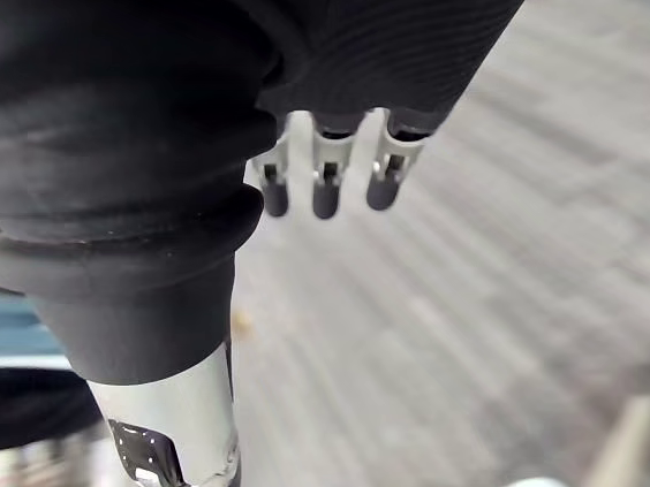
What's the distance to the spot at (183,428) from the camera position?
approximately 2.4 inches
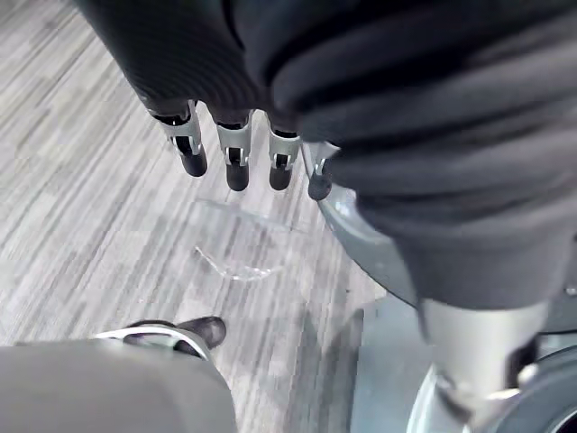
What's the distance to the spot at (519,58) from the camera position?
approximately 2.3 inches
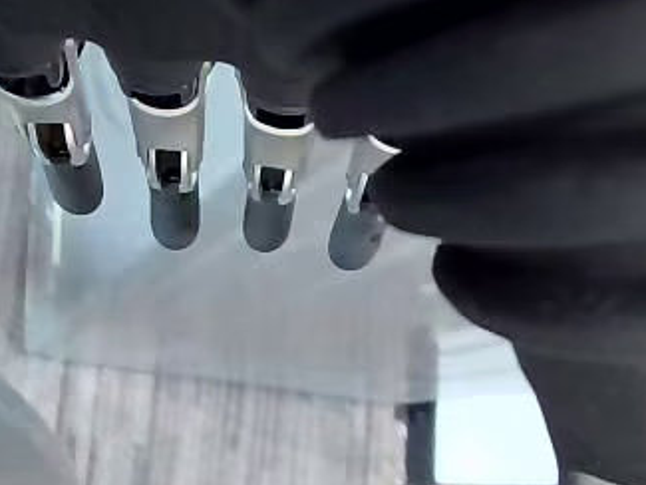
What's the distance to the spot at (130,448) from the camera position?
approximately 24.1 inches
